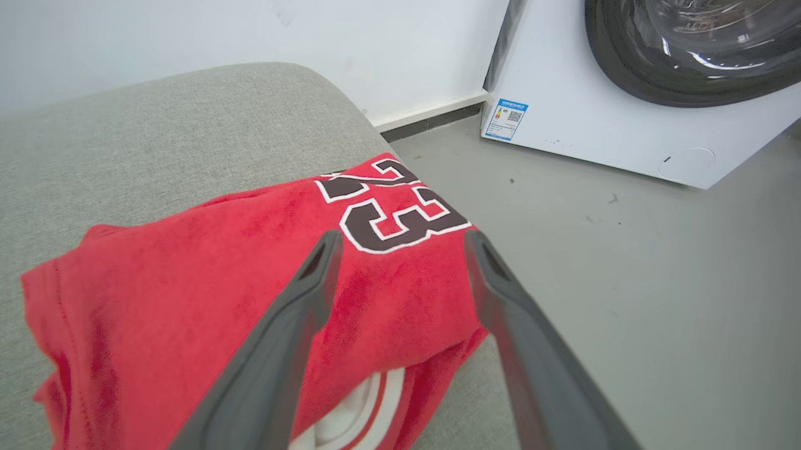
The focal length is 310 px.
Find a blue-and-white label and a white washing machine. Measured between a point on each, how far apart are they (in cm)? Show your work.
Blue-and-white label: at (506, 119), depth ~ 83.5 cm
White washing machine: at (626, 94), depth ~ 71.9 cm
Difference across the image ~ 25.6 cm
Depth difference = 83.5 - 71.9 = 11.6 cm
Straight-line distance = sqrt(difference across the image**2 + depth difference**2) = sqrt(25.6**2 + 11.6**2) = 28.1 cm
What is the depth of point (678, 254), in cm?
71.8
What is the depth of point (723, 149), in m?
0.768
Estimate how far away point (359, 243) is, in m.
0.164
